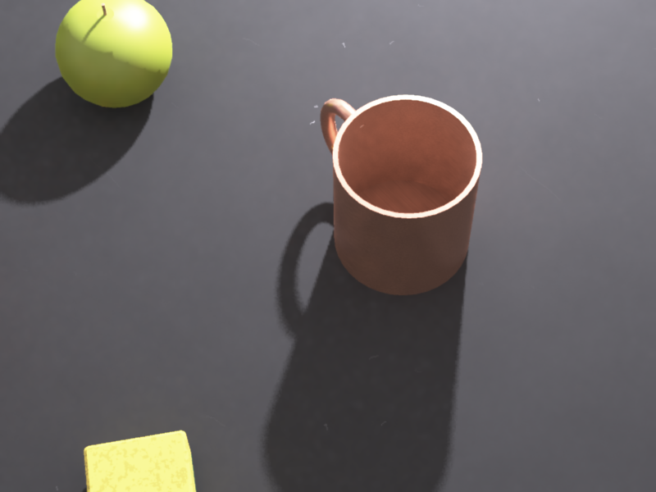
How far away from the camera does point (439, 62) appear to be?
938mm

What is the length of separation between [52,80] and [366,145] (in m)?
0.254

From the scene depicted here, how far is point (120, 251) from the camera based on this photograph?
859mm

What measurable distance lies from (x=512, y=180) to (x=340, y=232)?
0.140 meters

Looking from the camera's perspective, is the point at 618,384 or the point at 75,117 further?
the point at 75,117

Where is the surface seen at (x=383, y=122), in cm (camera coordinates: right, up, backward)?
(3.5, 7.9, -82.0)

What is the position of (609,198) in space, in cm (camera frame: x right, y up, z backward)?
(19.3, 3.2, -87.6)

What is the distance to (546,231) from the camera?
0.863 meters

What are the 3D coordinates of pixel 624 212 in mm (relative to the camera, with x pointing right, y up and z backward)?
(201, 23, -870)

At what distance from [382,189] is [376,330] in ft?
0.350

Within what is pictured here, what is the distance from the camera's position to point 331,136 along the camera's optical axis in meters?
0.855

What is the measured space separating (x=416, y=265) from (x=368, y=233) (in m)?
0.042

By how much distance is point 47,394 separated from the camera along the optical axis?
2.646 ft

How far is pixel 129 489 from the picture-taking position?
2.418 feet

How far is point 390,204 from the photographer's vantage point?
871 mm

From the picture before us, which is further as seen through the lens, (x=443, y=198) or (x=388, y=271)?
(x=443, y=198)

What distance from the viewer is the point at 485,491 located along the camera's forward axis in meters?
0.770

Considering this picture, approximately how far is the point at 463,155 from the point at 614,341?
0.154 meters

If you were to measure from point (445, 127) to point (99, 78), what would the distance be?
0.784ft

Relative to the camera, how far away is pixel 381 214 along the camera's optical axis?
0.760 meters
